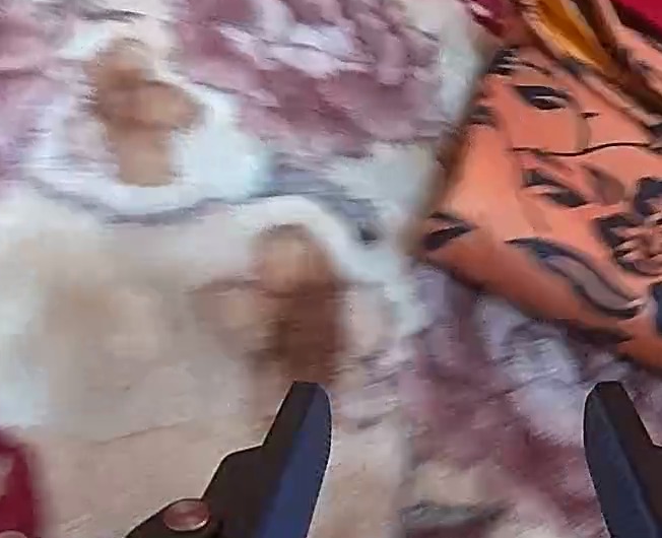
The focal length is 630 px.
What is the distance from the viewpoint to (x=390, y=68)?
10.90 inches

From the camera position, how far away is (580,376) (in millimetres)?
218

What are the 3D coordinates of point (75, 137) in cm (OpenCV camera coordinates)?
(-8.8, -4.2, 19.6)

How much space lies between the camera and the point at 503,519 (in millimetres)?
179

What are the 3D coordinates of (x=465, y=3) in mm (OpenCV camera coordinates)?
(74, -154, 332)

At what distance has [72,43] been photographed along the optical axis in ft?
0.705

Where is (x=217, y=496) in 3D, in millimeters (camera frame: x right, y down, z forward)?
(-18, 33, 87)

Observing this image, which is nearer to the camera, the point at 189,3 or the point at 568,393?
the point at 568,393

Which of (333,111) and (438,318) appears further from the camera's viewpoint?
(333,111)

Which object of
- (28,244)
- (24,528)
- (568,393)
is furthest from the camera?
(568,393)

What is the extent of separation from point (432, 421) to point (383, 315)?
1.61 inches

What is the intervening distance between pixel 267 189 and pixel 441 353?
0.275 feet

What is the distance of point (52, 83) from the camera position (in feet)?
0.665

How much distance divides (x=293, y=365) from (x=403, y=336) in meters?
0.041

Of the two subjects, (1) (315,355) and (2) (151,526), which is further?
(1) (315,355)

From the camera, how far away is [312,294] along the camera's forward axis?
208mm

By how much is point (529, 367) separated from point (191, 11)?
19.7 cm

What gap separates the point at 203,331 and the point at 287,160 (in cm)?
7.6

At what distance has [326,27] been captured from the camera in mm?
272

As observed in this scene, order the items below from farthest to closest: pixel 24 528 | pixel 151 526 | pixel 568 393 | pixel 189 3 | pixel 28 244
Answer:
pixel 189 3 > pixel 568 393 > pixel 28 244 > pixel 24 528 > pixel 151 526

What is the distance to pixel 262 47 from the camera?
0.251 m

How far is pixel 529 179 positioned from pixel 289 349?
0.336 feet

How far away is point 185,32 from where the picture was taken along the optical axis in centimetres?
23.6
